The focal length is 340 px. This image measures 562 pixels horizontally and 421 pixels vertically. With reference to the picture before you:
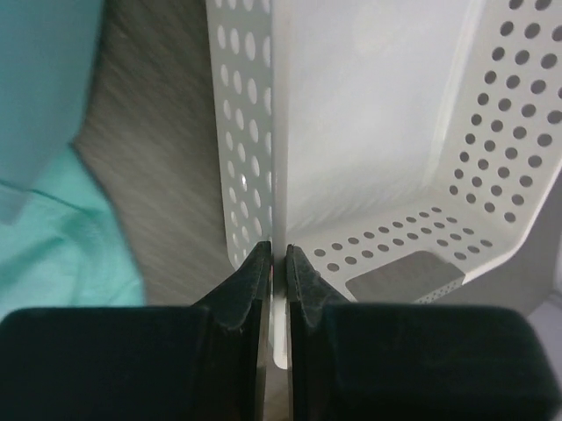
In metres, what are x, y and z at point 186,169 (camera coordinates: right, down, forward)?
(-0.052, -0.023, 0.189)

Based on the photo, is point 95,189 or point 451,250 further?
point 451,250

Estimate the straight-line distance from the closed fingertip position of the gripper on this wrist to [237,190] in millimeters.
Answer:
38

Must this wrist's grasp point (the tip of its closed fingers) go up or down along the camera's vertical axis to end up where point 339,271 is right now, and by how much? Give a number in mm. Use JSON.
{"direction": "down", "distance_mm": 21}

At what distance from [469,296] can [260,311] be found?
488 millimetres

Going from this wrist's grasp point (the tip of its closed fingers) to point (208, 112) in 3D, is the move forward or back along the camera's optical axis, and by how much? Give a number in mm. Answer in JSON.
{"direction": "forward", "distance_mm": 30}

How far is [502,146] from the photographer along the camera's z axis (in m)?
0.243

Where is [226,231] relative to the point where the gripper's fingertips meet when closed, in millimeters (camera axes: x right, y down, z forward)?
(-33, -4, 72)

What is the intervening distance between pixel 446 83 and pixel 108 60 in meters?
0.225

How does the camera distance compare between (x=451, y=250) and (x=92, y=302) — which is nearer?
(x=92, y=302)

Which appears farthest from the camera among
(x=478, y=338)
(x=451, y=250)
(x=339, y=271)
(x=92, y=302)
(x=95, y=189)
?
(x=451, y=250)

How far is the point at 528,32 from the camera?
0.693 feet

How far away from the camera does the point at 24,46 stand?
0.124m

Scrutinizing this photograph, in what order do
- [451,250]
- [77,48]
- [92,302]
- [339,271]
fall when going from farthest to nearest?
[451,250] > [339,271] > [92,302] > [77,48]

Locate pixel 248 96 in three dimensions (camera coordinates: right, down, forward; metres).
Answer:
(-0.012, -0.042, 0.127)

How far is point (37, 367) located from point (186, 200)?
0.171m

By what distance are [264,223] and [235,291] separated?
57mm

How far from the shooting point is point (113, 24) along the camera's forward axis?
0.464ft

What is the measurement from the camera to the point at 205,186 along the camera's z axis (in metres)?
0.200

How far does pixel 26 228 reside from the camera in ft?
0.508

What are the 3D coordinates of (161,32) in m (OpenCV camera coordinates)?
(-0.053, -0.080, 0.151)

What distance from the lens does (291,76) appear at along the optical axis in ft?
0.599

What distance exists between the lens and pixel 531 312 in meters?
0.713

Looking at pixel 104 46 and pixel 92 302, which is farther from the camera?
pixel 92 302

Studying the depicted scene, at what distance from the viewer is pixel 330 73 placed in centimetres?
19.4

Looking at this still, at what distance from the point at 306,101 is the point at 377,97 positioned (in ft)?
0.183

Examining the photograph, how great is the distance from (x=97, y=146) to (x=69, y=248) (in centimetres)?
5.3
